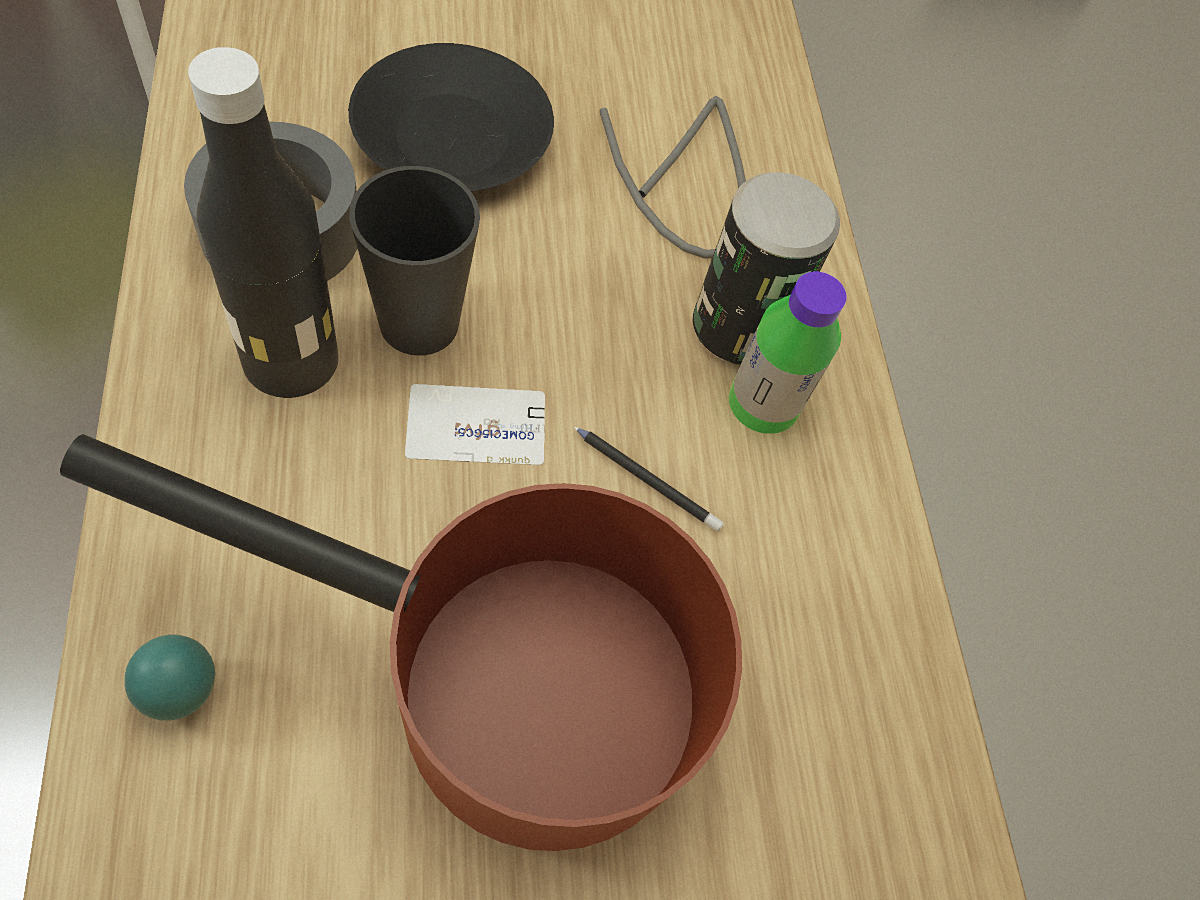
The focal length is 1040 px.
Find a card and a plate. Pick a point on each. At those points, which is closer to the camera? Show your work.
Card: at (475, 425), depth ≈ 65.7 cm
Plate: at (452, 113), depth ≈ 77.8 cm
Compare the depths: 65.7 < 77.8
Answer: card
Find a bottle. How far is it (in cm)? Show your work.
Location: (261, 234)
Edges: (202, 239), (314, 205)
Span in pixels = sqrt((314 - 202)^2 + (239 - 205)^2) = 117 px
Real span ≈ 5.9 cm
Distance from the camera = focal length * real span / span in pixels = 1040 * 5.9 / 117 = 52.4 cm
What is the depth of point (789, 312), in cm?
60.1
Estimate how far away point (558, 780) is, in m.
0.56
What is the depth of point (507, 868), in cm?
53.6
